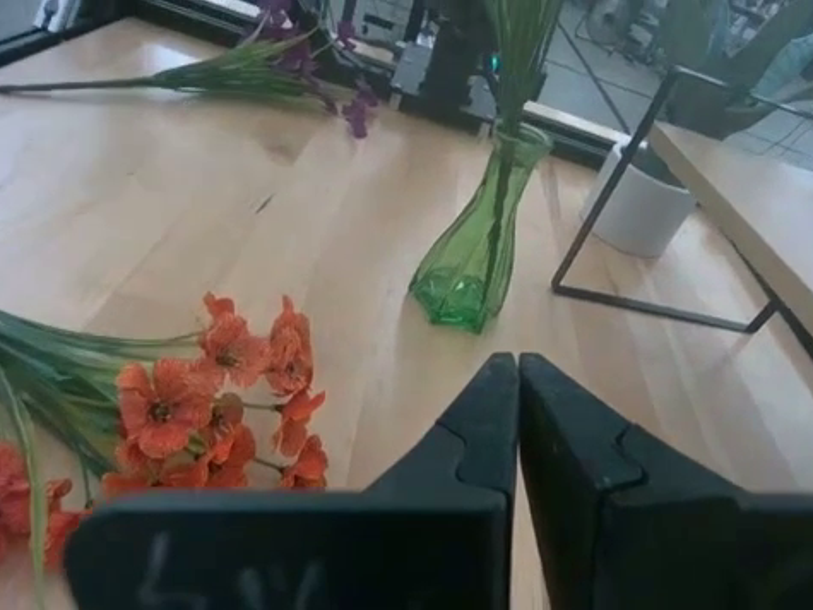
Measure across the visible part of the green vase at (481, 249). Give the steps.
Actual size ≈ 13.3 cm
Edges: (439, 322), (546, 137)
Size in the image = √((546 - 439)² + (322 - 137)²) = 214 px
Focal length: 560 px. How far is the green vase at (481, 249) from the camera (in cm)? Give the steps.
Distance = focal length × actual size / size in the image = 560 × 13.3 / 214 = 34.8 cm
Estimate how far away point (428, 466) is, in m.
0.07
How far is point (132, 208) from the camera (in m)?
0.35
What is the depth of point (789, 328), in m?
0.53
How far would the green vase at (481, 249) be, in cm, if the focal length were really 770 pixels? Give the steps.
Distance = focal length × actual size / size in the image = 770 × 13.3 / 214 = 47.9 cm
